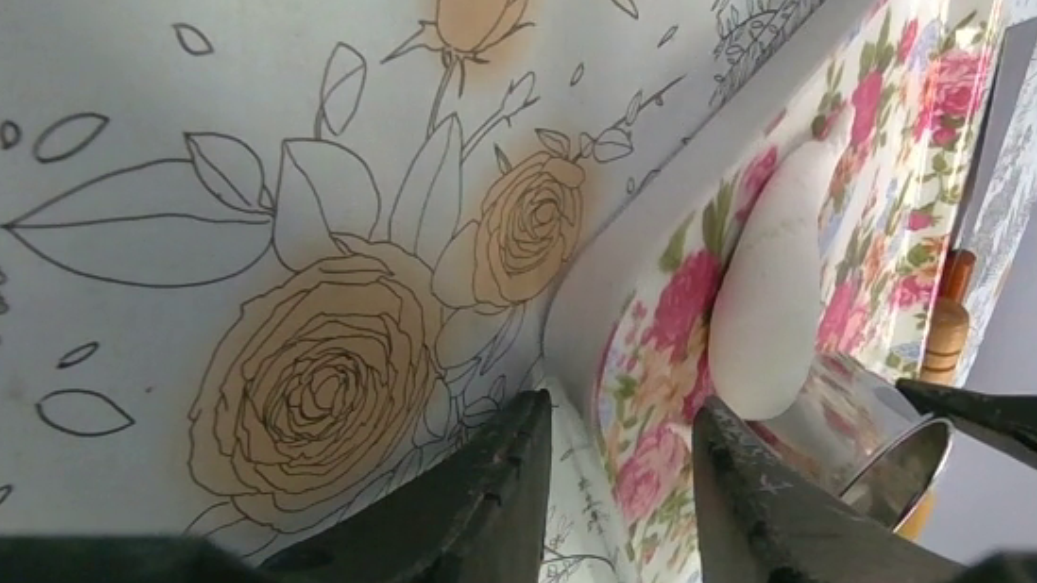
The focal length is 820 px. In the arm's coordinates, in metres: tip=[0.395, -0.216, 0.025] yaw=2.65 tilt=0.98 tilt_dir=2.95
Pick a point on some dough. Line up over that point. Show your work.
Dough: pixel (769, 300)
Spot straight below the gripper: (591, 396)
Error right in the picture ≈ 0.060 m
Error up in the picture ≈ -0.010 m (as if seen from straight overhead; perspective puts the point's pixel above the landing spot)
Picture right, in the arm's axes = (cos(yaw), sin(yaw)) = (cos(2.65), sin(2.65)) = (-0.882, 0.472)
Picture up, in the arm's axes = (-sin(yaw), cos(yaw)) = (-0.472, -0.882)
Move = error right × picture right + error up × picture up = 0.060 × (-0.882, 0.472) + (-0.010) × (-0.472, -0.882) = (-0.048, 0.037) m
Target = tip + move = (0.395, -0.216) + (-0.048, 0.037) = (0.347, -0.179) m
Length of the move = √((-0.048)² + 0.037²) = 0.061 m
Already lined up (within 0.02 m)? 0.061 ≥ 0.02, so no
